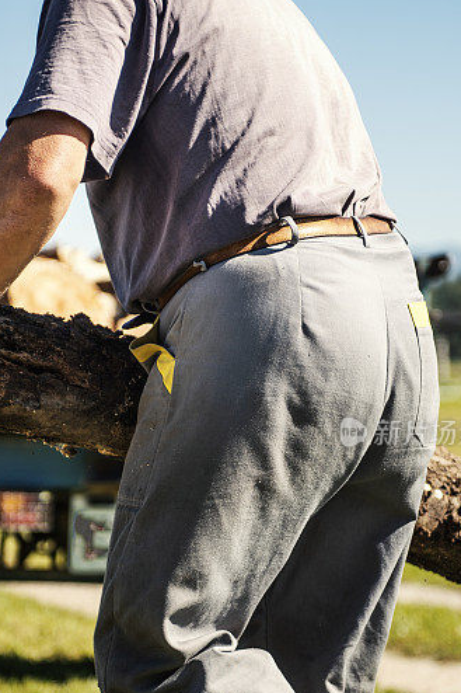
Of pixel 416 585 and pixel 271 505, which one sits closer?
pixel 271 505

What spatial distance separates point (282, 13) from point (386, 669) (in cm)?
518

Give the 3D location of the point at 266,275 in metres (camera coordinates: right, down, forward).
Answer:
(0.06, -0.12, 1.87)

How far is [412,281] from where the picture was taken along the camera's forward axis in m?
2.13

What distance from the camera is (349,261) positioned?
197 centimetres

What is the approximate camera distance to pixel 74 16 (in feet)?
6.09

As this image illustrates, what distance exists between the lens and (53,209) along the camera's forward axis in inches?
71.1

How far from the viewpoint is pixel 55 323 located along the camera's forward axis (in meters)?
2.23

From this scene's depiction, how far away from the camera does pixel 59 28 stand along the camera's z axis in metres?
1.86

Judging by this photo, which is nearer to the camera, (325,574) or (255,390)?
(255,390)

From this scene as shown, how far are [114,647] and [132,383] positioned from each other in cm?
55

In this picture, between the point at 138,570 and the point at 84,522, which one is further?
the point at 84,522

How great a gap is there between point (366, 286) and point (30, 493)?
3746mm

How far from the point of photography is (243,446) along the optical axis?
1850 millimetres

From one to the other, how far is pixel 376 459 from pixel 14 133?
0.86m

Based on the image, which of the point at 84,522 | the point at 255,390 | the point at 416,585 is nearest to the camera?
the point at 255,390

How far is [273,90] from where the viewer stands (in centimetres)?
199

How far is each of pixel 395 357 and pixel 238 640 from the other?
2.00 ft

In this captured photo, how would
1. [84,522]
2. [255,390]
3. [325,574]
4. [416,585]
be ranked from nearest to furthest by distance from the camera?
[255,390] → [325,574] → [84,522] → [416,585]

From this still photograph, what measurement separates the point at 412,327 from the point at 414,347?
4 cm

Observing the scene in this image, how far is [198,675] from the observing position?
72.7 inches

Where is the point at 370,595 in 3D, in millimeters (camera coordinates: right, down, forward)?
(277, 491, 2164)

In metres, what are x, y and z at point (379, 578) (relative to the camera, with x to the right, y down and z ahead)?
(0.29, 0.46, 2.16)
